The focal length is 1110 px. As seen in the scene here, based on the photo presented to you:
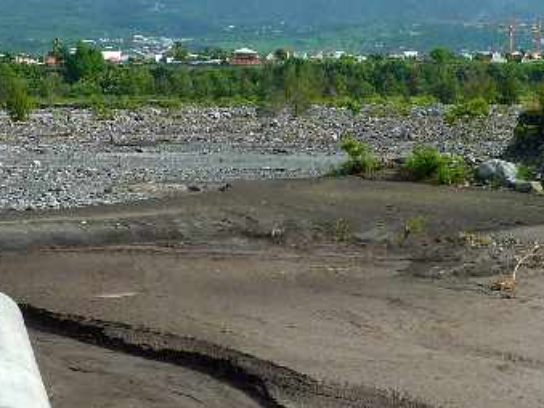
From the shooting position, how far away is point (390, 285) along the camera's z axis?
11.7 meters

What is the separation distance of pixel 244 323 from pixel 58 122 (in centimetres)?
4167

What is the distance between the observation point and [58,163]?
99.3ft

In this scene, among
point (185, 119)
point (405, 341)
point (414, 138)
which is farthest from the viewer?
point (185, 119)

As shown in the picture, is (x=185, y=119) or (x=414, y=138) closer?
(x=414, y=138)

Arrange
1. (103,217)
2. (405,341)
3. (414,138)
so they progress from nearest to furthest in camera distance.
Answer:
(405,341) < (103,217) < (414,138)

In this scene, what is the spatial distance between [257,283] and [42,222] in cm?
516

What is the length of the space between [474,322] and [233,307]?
2.25 m

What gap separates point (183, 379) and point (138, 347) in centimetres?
95

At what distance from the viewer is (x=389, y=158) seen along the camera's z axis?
29.2 m

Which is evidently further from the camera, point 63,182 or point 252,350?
point 63,182

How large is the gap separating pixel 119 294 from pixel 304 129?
3514 centimetres

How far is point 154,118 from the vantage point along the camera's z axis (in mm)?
53795

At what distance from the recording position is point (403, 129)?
4532 centimetres

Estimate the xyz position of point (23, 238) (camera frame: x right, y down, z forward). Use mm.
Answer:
(-3251, 450, 14667)

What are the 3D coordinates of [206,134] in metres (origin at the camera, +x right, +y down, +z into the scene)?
(-2.62, -2.80, 44.40)

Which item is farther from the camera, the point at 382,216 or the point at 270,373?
the point at 382,216

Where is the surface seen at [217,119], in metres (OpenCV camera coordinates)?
(-2.57, -3.99, 52.49)

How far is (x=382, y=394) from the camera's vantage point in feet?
23.7

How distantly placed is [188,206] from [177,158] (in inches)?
582

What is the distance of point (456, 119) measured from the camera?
44402 mm

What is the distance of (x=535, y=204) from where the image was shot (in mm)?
19112

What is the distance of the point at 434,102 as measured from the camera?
68.5 meters
